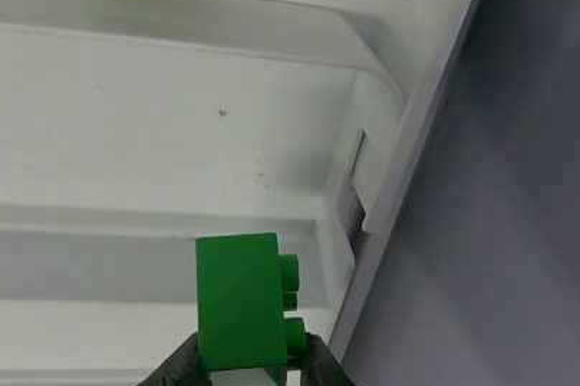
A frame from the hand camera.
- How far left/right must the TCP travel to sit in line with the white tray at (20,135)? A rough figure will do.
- left by 7cm
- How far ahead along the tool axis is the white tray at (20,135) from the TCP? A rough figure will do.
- 5cm
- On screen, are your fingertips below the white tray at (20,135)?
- yes
